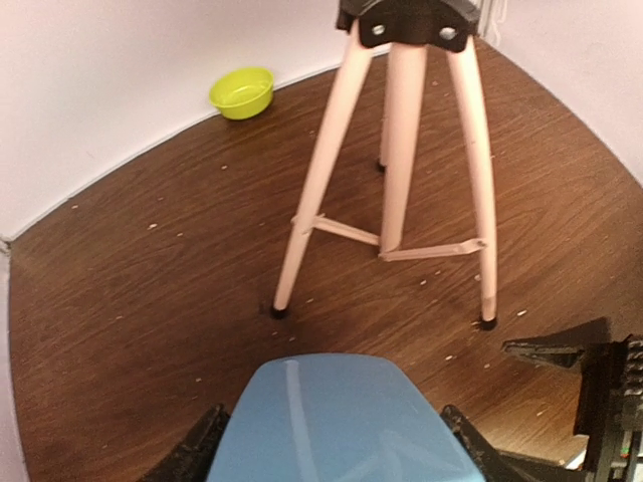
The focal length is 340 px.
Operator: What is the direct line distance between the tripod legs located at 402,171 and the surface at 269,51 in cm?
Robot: 44.0
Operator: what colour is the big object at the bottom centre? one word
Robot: Blue
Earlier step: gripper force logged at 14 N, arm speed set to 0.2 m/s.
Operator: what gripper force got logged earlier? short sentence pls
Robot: The logged gripper force was 14 N.
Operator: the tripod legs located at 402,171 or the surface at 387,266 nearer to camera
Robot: tripod legs located at 402,171
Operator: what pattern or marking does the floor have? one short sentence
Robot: The floor has a wood-grain pattern with small pale specks scattered on it.
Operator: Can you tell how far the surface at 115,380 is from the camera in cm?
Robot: 35.5
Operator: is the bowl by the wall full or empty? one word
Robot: Empty
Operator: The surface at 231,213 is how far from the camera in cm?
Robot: 44.7
